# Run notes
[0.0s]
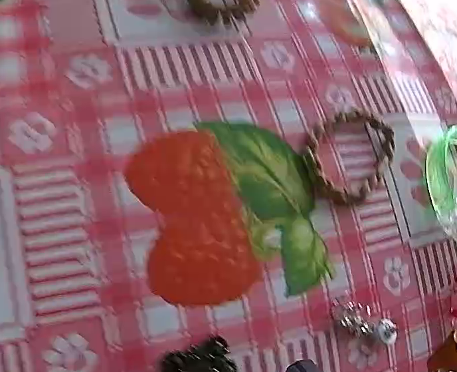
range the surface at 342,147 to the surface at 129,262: 12.2cm
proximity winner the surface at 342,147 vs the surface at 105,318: the surface at 105,318
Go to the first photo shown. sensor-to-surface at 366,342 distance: 17.7cm
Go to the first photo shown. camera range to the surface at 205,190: 17.4cm
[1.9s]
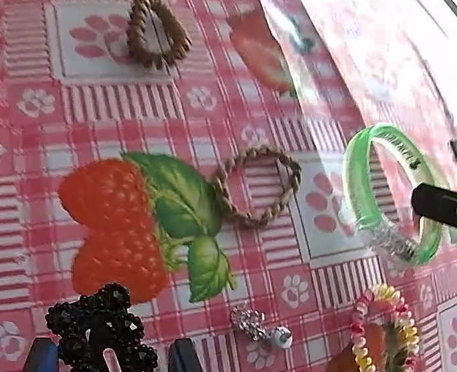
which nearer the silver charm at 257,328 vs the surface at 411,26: the silver charm at 257,328
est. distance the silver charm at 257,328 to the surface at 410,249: 9.5cm
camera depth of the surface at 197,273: 20.6cm
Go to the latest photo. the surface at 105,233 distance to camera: 19.2cm
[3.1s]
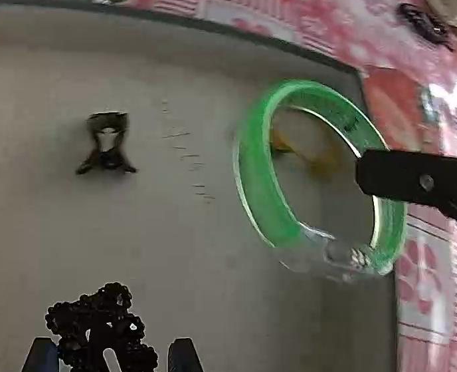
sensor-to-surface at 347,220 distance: 21.6cm
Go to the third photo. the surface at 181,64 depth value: 21.9cm
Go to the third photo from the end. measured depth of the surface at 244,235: 17.3cm
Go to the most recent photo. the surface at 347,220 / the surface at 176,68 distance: 12.2cm
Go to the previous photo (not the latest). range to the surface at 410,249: 20.8cm
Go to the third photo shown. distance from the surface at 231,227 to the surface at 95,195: 6.4cm
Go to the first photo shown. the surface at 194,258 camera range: 16.3cm
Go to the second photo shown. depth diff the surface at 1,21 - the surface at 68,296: 4.0cm
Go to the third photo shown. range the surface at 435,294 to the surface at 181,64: 20.6cm
